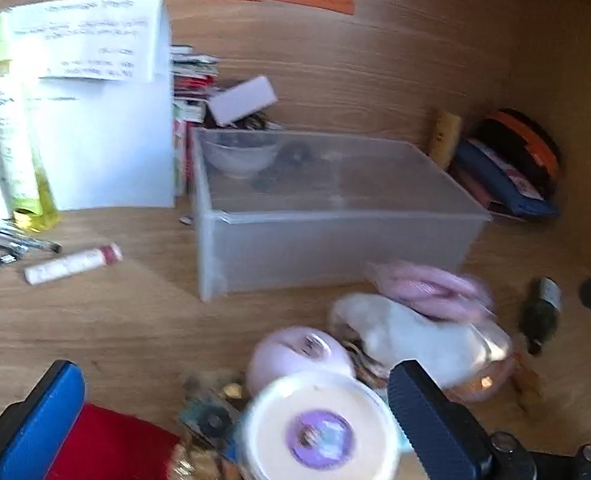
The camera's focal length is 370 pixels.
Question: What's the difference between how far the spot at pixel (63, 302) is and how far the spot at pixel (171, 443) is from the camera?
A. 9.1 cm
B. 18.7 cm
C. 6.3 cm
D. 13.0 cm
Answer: C.

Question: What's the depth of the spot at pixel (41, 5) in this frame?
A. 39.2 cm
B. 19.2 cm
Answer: B.

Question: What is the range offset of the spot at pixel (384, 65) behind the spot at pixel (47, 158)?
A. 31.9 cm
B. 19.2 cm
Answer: B.

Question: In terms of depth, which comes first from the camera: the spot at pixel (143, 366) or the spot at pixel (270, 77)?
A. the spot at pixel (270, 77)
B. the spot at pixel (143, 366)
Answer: B.

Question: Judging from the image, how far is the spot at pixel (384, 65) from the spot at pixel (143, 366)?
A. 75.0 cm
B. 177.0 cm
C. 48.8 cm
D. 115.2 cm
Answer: C.

